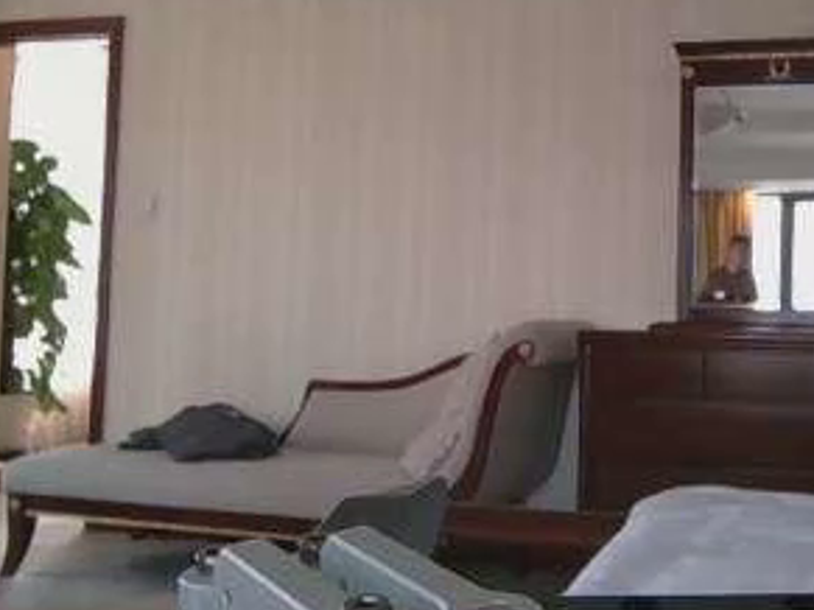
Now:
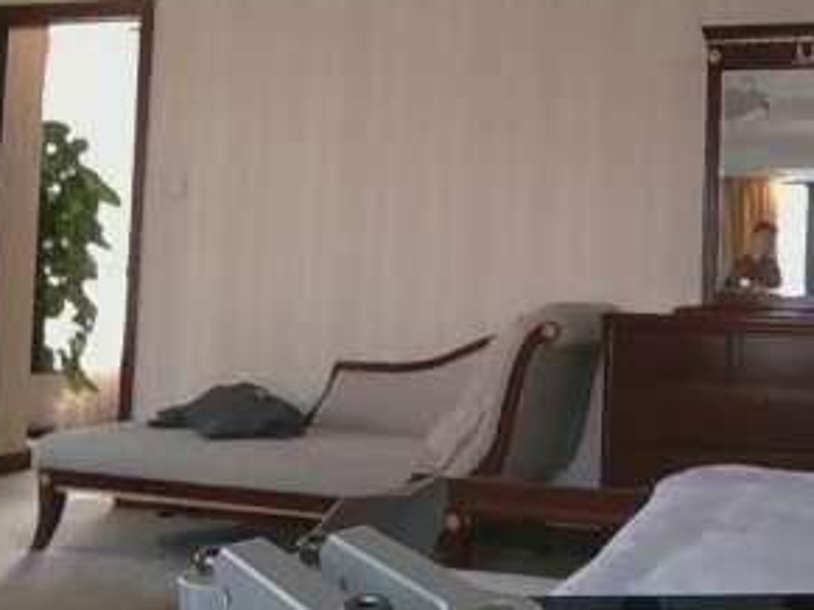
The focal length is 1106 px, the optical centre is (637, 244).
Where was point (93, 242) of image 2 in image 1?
[63, 261]
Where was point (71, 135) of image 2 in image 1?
[40, 153]
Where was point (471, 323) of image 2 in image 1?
[446, 341]
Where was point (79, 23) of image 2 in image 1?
[48, 41]
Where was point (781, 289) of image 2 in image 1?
[756, 303]
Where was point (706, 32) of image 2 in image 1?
[679, 48]
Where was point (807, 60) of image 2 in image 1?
[779, 76]
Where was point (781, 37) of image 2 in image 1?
[754, 53]
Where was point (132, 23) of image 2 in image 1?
[102, 41]
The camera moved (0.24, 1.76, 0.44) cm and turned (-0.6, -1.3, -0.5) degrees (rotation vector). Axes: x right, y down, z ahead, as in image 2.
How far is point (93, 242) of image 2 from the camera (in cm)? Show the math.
In image 1: (63, 261)
Lens distortion: small
With the camera's turn undone = (63, 261) rotated by (0.6, 1.3, 0.5) degrees = (94, 244)
Shift in y = 244 - 242 = 2 px, too small to triangulate
Depth ≈ 479.6 cm
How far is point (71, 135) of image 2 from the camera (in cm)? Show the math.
In image 1: (40, 153)
Lens distortion: small
With the camera's turn undone = (40, 153) rotated by (0.6, 1.3, 0.5) degrees = (72, 137)
Shift in y = 137 - 135 = 2 px, too small to triangulate
Depth ≈ 480.4 cm
